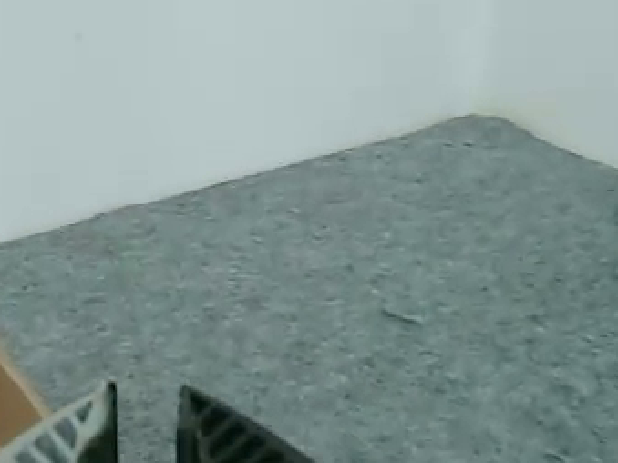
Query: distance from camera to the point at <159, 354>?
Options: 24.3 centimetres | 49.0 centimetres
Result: 49.0 centimetres
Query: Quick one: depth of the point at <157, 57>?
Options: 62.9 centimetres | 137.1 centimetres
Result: 62.9 centimetres
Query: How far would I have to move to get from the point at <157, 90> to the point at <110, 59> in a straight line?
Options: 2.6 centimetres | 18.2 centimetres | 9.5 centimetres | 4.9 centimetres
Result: 4.9 centimetres
